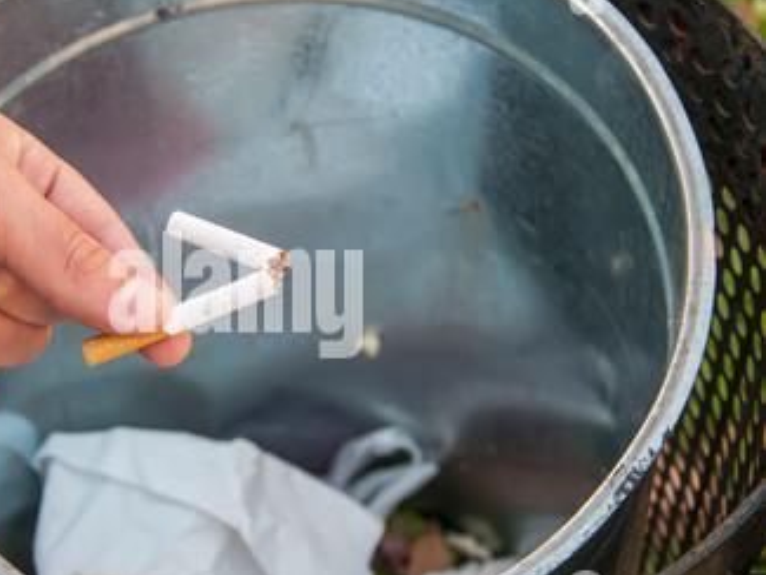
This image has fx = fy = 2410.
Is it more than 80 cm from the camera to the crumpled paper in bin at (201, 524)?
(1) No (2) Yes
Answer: (2)
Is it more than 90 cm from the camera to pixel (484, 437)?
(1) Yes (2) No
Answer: (1)
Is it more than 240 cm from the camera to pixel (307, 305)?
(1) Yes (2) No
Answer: (2)
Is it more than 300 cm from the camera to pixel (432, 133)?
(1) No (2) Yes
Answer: (1)
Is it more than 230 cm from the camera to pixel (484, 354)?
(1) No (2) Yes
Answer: (1)
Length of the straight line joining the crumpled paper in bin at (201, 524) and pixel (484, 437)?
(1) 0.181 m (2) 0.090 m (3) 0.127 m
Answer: (1)
